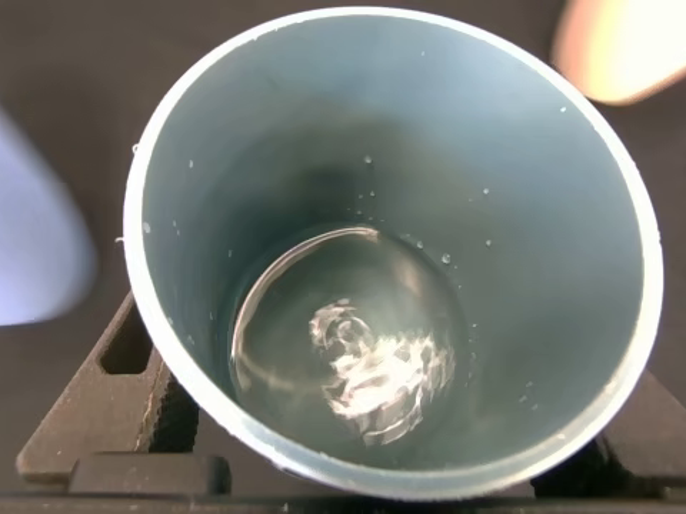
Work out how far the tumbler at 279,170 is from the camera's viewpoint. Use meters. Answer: 0.106 m
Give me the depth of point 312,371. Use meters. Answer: 0.127 m
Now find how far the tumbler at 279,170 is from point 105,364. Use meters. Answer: 0.055 m
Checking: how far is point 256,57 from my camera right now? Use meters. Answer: 0.077 m
